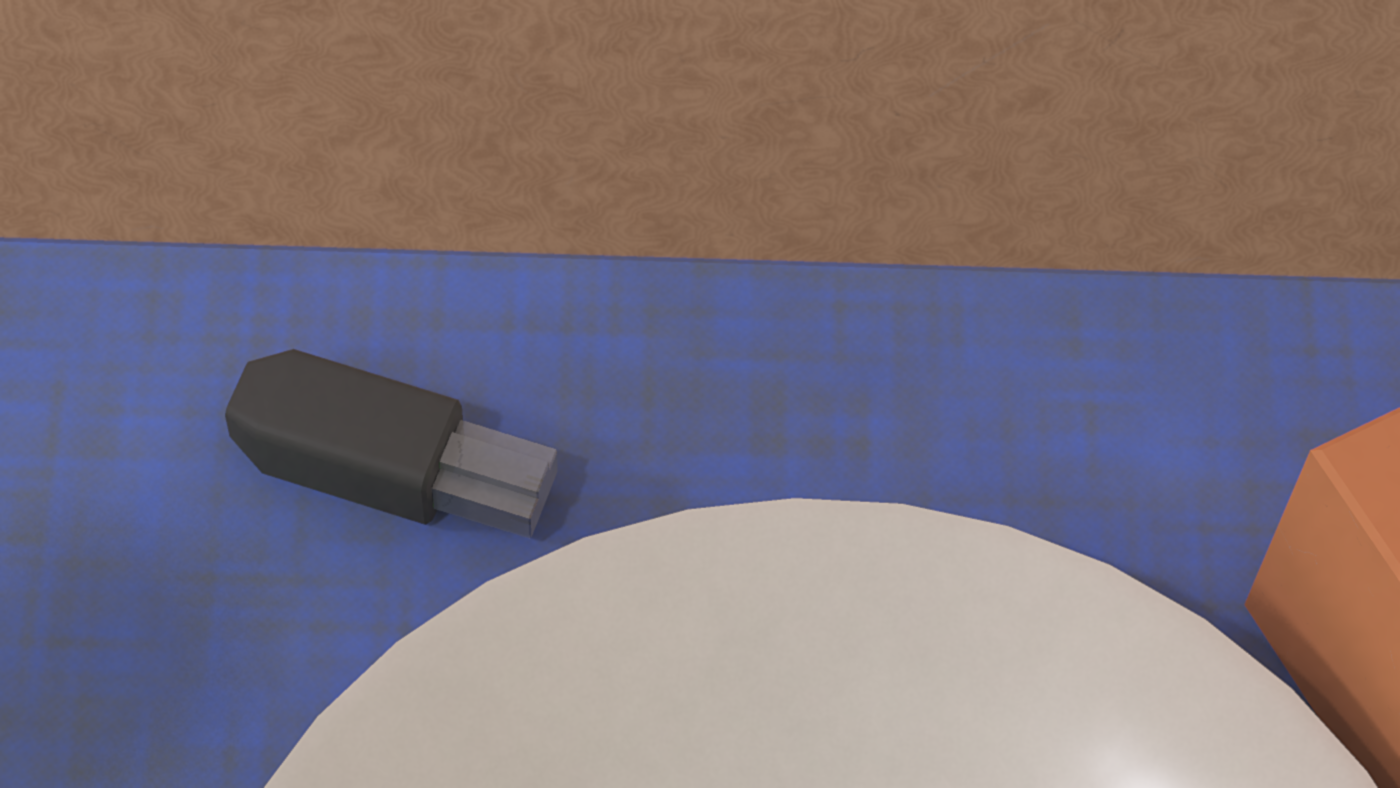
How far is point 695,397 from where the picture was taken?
48.0 centimetres

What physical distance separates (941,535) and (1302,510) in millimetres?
49

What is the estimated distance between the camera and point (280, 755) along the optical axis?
45.1cm

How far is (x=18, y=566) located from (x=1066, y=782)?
0.498ft

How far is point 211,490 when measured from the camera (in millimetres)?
470

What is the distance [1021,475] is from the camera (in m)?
0.47

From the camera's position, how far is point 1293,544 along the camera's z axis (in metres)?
0.44

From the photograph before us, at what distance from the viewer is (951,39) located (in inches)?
39.53

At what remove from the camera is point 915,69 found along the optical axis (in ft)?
3.34

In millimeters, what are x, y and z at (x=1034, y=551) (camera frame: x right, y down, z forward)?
(46, 22, 445)

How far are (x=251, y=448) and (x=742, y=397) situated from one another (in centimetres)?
7.3

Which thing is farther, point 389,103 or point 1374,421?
point 389,103

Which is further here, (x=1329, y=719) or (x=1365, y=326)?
(x=1365, y=326)

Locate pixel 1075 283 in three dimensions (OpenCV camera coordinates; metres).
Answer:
(0.057, -0.017, 0.491)

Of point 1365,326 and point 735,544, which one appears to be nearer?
point 735,544

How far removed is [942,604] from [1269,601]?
1.89 inches

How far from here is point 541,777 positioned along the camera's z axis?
440 millimetres

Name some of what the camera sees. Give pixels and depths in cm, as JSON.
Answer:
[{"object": "plug", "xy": [384, 444], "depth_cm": 45.8}]
